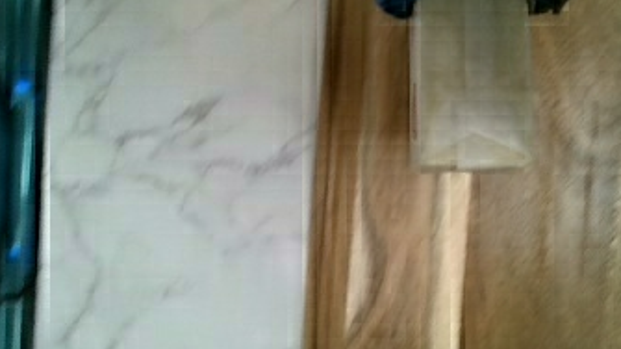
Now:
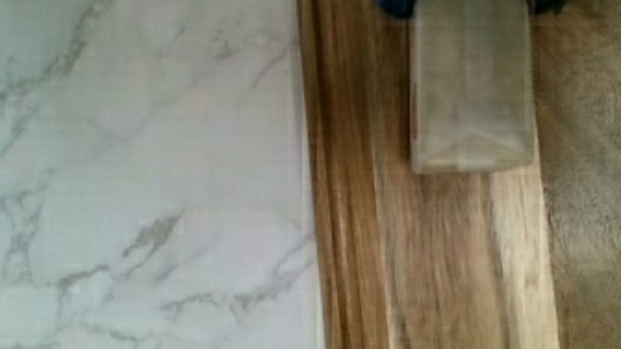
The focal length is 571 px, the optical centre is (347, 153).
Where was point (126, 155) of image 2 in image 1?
[185, 46]
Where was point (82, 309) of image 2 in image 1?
[135, 157]
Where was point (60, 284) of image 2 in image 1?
[120, 137]
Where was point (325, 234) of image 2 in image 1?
[325, 122]
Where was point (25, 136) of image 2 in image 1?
[107, 21]
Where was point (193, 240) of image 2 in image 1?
[227, 116]
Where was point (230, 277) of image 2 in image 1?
[251, 147]
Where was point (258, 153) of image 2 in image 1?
[285, 58]
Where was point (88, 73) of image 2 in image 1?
out of view
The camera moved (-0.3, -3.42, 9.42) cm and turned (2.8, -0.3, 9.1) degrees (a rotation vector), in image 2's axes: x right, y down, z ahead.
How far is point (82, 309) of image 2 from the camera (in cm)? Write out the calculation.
Same point in image 1: (135, 157)
Lens distortion: small
Without the rotation = (135, 157) rotated by (-2.8, 0.3, -9.1) degrees = (143, 218)
Parallax in y = 218 - 309 = -91 px
Pixels from centre = 218 - 153 = 65 px
Depth = (focal length * move down - pixels from centre * move ahead) / parallax = (571 * (-3.42) - 65 * 9.42) / (-91) = (-1952.82 - 612.3) / (-91) = -2565.12 / (-91) = 28.2 cm
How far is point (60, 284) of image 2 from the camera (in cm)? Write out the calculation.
Same point in image 1: (120, 137)
Lens distortion: small
Without the rotation = (120, 137) rotated by (-2.8, 0.3, -9.1) degrees = (126, 201)
Parallax in y = 201 - 284 = -83 px
Pixels from centre = 201 - 153 = 48 px
Depth = (focal length * move down - pixels from centre * move ahead) / parallax = (571 * (-3.42) - 48 * 9.42) / (-83) = (-1952.82 - 452.16) / (-83) = -2404.98 / (-83) = 29.0 cm
